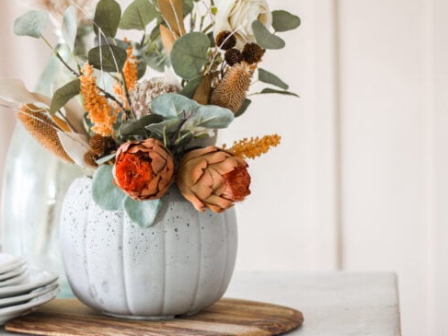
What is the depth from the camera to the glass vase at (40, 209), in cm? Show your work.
Edge pixels: (18, 123), (72, 295)
Actual size across the view: about 22.3 cm
Size in pixels = sqrt((72 - 18)^2 + (295 - 123)^2) = 180 px
Focal length: about 730 px
Depth = focal length * actual size / size in pixels = 730 * 22.3 / 180 = 90.4 cm
